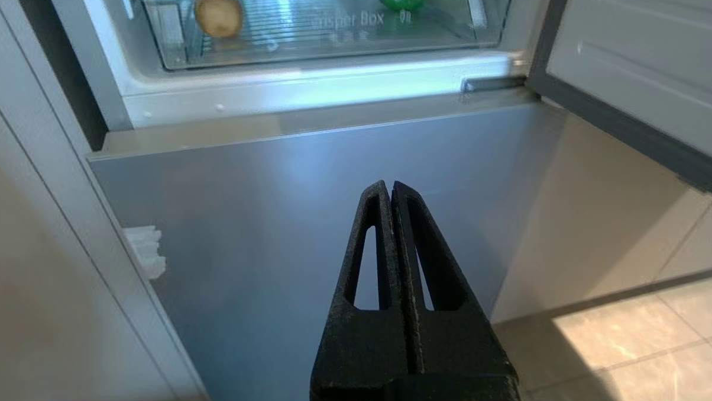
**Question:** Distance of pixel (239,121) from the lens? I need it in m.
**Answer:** Roughly 0.472 m from the viewpoint.

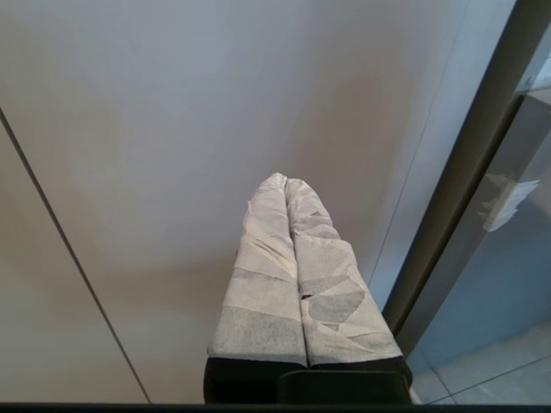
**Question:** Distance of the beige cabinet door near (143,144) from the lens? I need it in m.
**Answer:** Roughly 0.362 m from the viewpoint.

